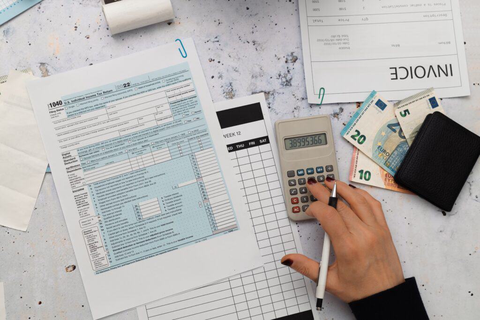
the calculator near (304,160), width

For the calculator near (304,160), the width is 69 millimetres.

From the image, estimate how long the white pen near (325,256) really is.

At full length, the white pen near (325,256) measures close to 144 millimetres.

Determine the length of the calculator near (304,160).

Physically, the calculator near (304,160) is about 123 millimetres in length.

